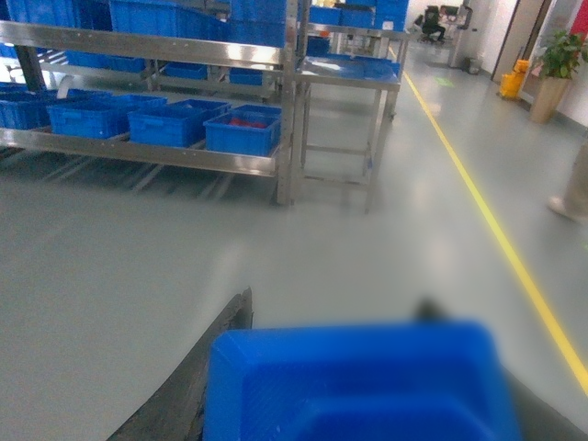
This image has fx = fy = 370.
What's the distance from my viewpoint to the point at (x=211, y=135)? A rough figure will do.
~2.0 m
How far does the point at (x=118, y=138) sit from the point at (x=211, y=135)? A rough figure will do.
~0.5 m
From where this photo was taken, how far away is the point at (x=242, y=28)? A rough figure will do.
~2.1 m
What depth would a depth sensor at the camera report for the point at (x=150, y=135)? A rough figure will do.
~2.0 m
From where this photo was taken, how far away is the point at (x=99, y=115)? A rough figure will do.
~2.0 m
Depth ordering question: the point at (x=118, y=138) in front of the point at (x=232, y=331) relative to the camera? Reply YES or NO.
NO
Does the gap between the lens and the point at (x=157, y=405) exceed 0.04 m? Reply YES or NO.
YES
